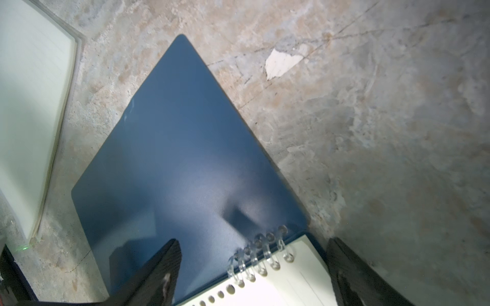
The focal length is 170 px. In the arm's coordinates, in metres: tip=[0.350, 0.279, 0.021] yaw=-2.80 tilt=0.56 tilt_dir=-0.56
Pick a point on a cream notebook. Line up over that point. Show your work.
Cream notebook: pixel (298, 284)
Going straight down, the gripper lands at: (257, 235)
Error right in the picture: about 0.026 m
Error up in the picture: about -0.023 m
Picture right, in the arm's axes = (cos(yaw), sin(yaw)) = (cos(-2.80), sin(-2.80)) = (-0.942, -0.335)
Picture up, in the arm's axes = (-sin(yaw), cos(yaw)) = (0.335, -0.942)
Move = error right * picture right + error up * picture up = 0.026 * (-0.942, -0.335) + (-0.023) * (0.335, -0.942) = (-0.032, 0.013) m
New position = tip + move = (0.350, 0.279) + (-0.032, 0.013) = (0.318, 0.292) m
Length of the move = sqrt((-0.032)^2 + 0.013^2) = 0.035 m
Lined up to begin with (within 0.02 m)? 0.035 >= 0.02, so no
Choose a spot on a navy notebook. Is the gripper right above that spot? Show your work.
Navy notebook: pixel (179, 177)
Going straight down, the gripper lands at: (257, 235)
Error right in the picture: about -0.061 m
Error up in the picture: about 0.030 m
Picture right, in the arm's axes = (cos(yaw), sin(yaw)) = (cos(-2.80), sin(-2.80)) = (-0.942, -0.335)
Picture up, in the arm's axes = (-sin(yaw), cos(yaw)) = (0.335, -0.942)
Move = error right * picture right + error up * picture up = -0.061 * (-0.942, -0.335) + 0.030 * (0.335, -0.942) = (0.068, -0.008) m
New position = tip + move = (0.350, 0.279) + (0.068, -0.008) = (0.418, 0.271) m
Length of the move = sqrt(0.068^2 + (-0.008)^2) = 0.068 m
Lined up (within 0.02 m)? 0.068 >= 0.02, so no
